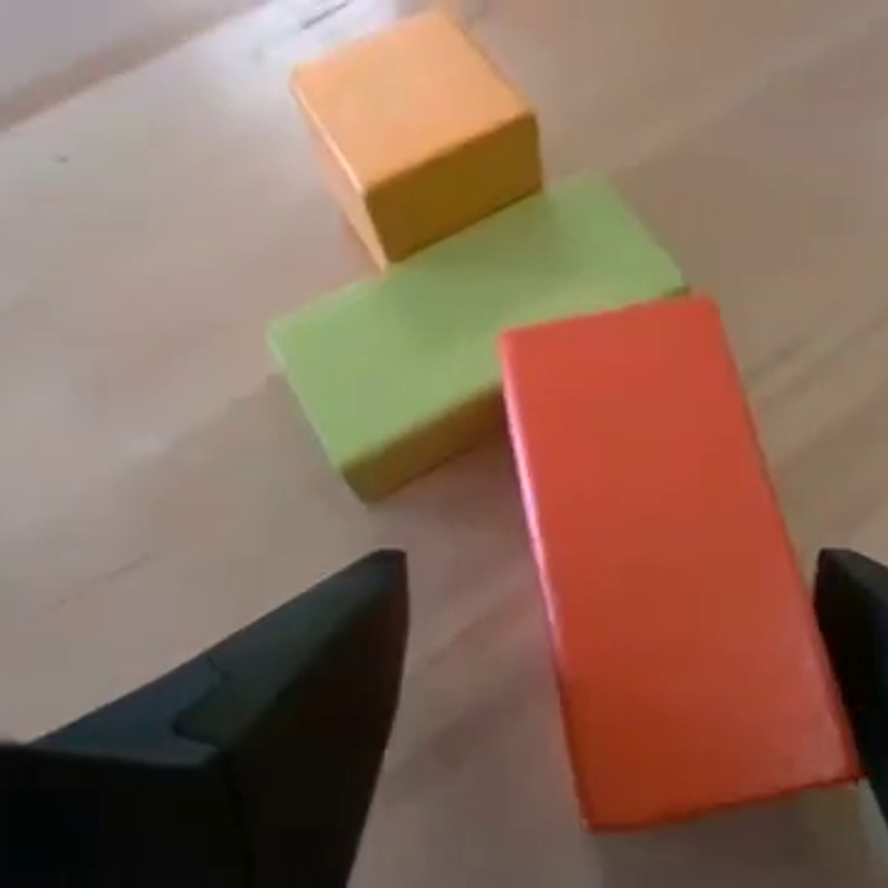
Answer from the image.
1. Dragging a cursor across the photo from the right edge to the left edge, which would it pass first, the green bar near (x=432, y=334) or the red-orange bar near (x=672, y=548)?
The red-orange bar.
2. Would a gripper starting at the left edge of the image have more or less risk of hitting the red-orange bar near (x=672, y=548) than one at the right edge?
Less.
